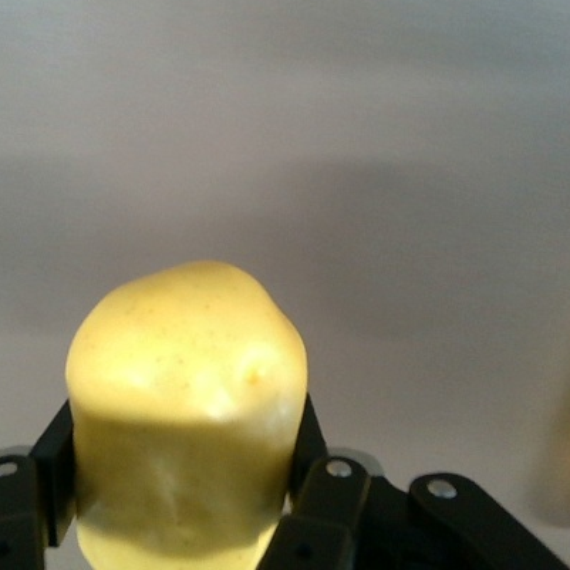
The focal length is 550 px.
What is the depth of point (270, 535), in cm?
12.5
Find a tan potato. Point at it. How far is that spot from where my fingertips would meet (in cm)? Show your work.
Where the fingertips would meet: pixel (188, 443), depth ≈ 16.4 cm
Tan potato: pixel (188, 363), depth ≈ 11.2 cm
Forward = object depth − fingertip depth = 11.2 − 16.4 = -5.2 cm
Right of the fingertips ≈ 0.3 cm
Down from the fingertips ≈ -3.6 cm
Distance = √(forward² + right² + down²) = √((-5.2)² + 0.3² + (-3.6)²) = 6.3 cm
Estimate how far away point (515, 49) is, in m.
0.225
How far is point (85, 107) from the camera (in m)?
0.237
